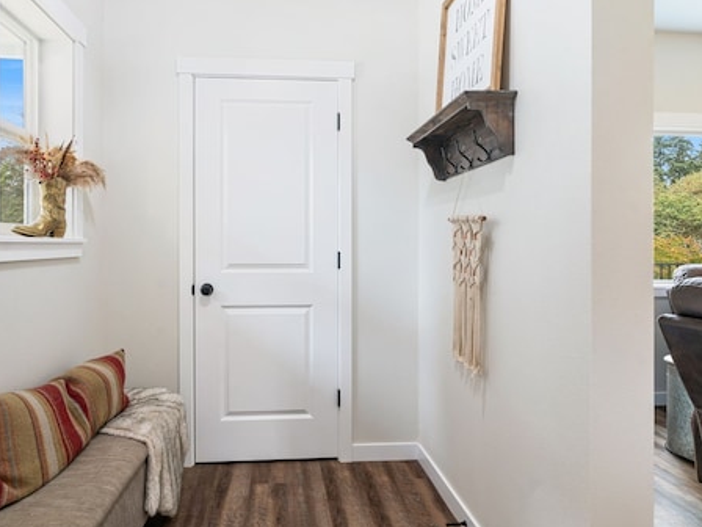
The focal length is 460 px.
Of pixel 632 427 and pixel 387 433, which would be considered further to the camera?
pixel 387 433

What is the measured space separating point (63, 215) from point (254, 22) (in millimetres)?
1456

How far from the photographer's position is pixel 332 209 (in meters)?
2.54

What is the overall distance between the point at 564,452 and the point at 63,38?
2.49 m

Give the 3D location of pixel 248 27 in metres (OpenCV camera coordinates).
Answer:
(-0.57, -1.30, 2.43)

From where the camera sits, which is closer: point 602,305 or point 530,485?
point 602,305

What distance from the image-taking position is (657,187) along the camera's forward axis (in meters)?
3.96

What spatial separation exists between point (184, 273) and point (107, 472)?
1164mm

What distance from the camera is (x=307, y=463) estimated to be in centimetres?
255

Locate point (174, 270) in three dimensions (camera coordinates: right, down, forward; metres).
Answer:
(-0.97, 0.04, 2.43)

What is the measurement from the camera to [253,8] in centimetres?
243

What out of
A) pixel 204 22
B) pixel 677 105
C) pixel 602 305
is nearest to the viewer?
pixel 602 305

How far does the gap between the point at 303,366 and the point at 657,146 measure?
343 cm

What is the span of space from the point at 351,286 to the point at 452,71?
1.20 metres

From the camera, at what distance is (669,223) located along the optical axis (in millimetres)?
3938

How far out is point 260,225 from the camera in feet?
8.13

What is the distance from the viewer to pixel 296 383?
2.56 meters

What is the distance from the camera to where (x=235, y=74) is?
2404mm

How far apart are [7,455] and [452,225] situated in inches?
71.7

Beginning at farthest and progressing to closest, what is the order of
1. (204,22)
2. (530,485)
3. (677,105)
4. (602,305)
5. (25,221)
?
(677,105) → (204,22) → (25,221) → (530,485) → (602,305)

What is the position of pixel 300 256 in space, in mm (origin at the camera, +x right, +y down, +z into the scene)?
(-290, -43, 2526)

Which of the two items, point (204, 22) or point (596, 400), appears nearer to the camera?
point (596, 400)

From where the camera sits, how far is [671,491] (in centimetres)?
238
